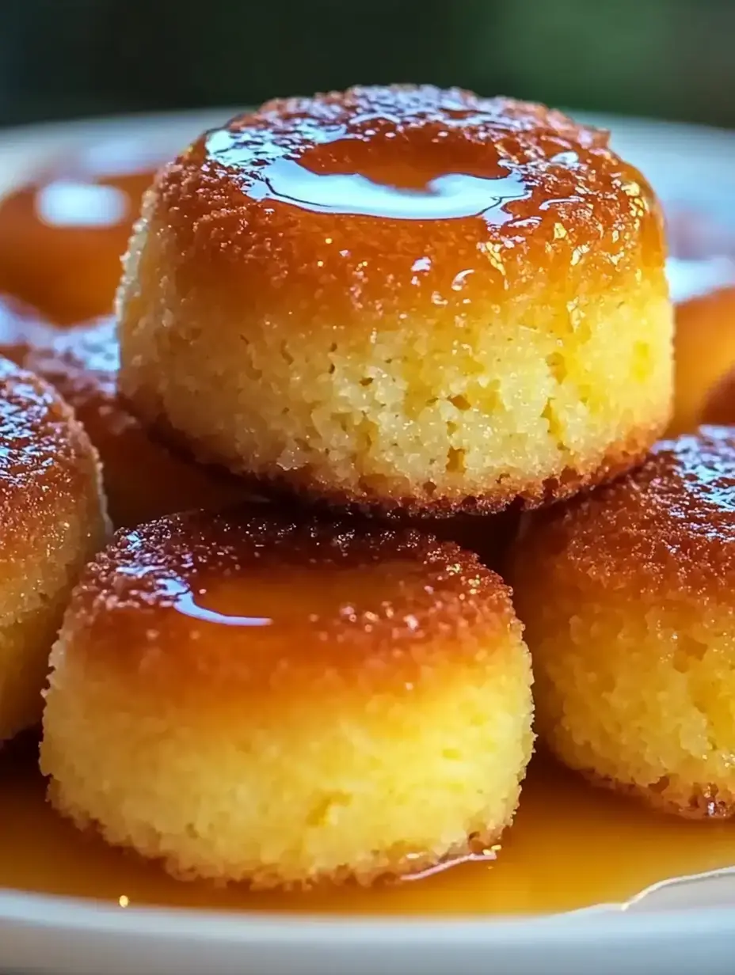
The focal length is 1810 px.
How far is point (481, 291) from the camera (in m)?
0.192
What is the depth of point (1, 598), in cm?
19.4
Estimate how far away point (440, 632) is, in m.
0.183
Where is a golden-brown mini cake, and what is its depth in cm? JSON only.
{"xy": [402, 301], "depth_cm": 18.9}
